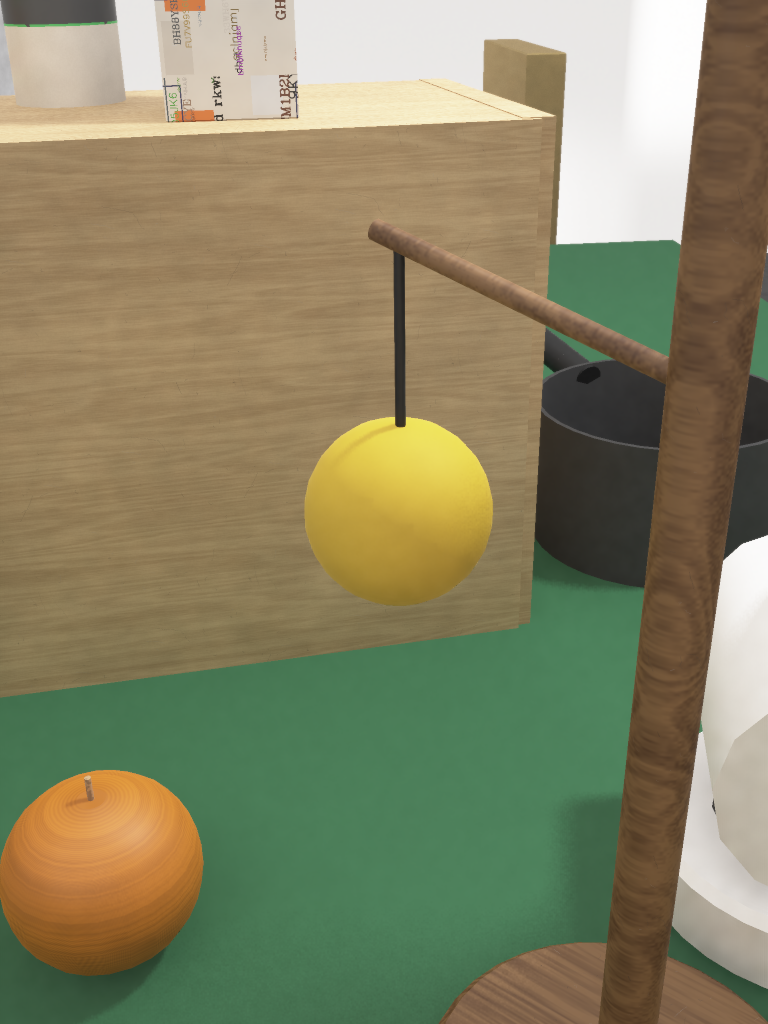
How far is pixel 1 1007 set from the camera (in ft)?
1.366

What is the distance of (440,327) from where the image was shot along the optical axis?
0.555 metres

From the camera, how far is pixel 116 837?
40.2 centimetres

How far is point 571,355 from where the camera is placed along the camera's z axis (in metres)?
0.791

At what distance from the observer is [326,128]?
0.501m

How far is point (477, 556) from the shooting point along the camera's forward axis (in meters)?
0.321

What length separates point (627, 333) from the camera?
3.785 ft

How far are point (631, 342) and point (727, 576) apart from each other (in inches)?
8.78

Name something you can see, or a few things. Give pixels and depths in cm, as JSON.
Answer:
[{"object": "ball", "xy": [398, 511], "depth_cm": 30.2}]

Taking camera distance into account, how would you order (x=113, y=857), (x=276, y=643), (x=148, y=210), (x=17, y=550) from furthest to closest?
1. (x=276, y=643)
2. (x=17, y=550)
3. (x=148, y=210)
4. (x=113, y=857)

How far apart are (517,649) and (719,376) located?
39.9cm

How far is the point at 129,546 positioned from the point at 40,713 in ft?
0.334

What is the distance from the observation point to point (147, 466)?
21.80 inches

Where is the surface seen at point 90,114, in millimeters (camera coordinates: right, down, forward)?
(-150, -204, 562)

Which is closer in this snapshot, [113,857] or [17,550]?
[113,857]

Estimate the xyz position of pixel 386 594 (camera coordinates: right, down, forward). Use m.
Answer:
(0.001, 0.024, 0.316)

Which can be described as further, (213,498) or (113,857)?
(213,498)

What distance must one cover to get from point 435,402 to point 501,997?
0.291 metres
